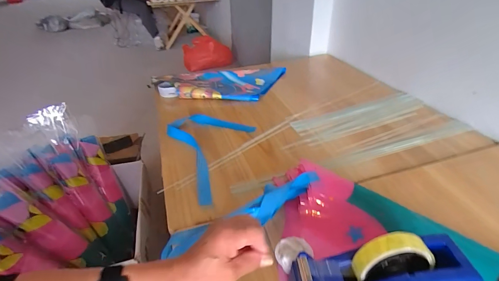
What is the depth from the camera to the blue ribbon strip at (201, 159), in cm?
69.9
